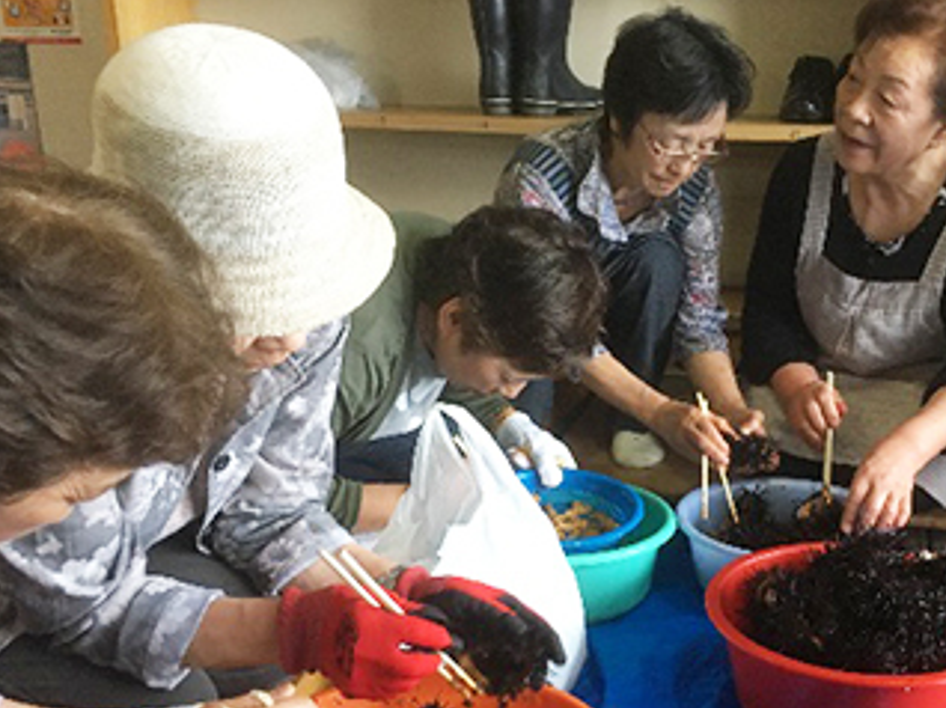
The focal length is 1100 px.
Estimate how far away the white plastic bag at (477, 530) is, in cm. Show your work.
Opposite edges: (390, 517), (584, 662)
Actual size ≈ 28.5 cm
Apparent size = sqrt((584 - 390)^2 + (662 - 517)^2) = 242 px
Depth = focal length * actual size / apparent size = 1100 * 28.5 / 242 = 129.5 cm
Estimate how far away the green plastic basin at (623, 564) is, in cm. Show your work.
Opposite edges: (670, 505), (583, 605)
Actual size ≈ 17.7 cm
Apparent size = sqrt((670 - 583)^2 + (605 - 505)^2) = 133 px
Depth = focal length * actual size / apparent size = 1100 * 17.7 / 133 = 146.4 cm
